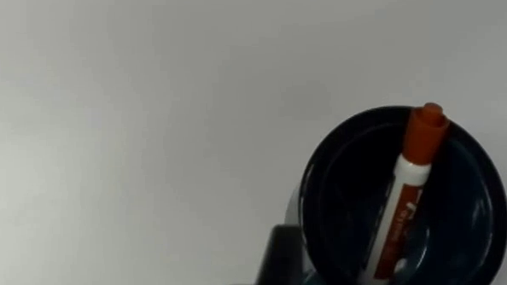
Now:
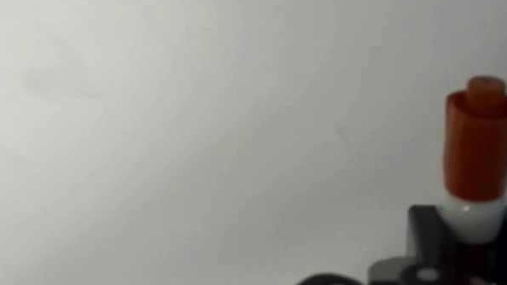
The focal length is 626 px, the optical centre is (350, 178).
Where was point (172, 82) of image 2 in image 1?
out of view
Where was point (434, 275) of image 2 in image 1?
on the gripper
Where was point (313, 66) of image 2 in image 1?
out of view
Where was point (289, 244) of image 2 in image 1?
out of view
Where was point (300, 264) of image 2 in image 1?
out of view
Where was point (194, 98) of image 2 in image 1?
out of view
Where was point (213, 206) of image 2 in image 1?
out of view
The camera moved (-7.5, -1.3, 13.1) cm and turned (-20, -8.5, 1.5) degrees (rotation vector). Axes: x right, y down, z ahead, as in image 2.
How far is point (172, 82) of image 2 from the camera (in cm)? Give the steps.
Same point in image 1: out of view, so can't triangulate
Depth by eye ≈ 22.3 cm
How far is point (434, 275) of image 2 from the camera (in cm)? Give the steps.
Same point in image 1: it moves with the camera, so can't triangulate
Depth by eye ≈ 12.7 cm
